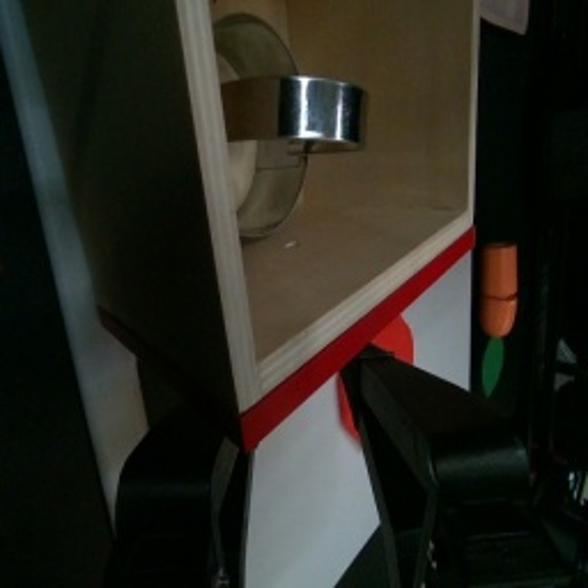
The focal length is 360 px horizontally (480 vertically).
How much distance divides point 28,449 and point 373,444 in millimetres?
124

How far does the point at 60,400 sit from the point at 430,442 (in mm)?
133

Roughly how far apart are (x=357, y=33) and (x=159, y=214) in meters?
0.115

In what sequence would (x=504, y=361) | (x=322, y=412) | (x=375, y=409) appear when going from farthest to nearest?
(x=504, y=361) → (x=322, y=412) → (x=375, y=409)

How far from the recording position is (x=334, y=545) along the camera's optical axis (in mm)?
266

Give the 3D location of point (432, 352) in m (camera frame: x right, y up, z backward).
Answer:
(0.134, -0.039, -0.350)

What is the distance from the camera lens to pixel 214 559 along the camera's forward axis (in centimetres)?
7.0

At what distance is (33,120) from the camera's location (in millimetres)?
123

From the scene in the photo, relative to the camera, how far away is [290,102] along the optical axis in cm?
11.1

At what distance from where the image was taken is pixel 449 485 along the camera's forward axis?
0.233 feet

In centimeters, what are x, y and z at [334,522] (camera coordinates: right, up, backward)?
(2.8, -12.3, -26.3)

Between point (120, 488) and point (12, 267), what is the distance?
0.295ft

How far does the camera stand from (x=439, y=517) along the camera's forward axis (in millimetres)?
71

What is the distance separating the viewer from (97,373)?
143 millimetres

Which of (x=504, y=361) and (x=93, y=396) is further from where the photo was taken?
(x=504, y=361)

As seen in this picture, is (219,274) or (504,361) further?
(504,361)

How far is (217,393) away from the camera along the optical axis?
0.266ft

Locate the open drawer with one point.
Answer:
[345, 256]
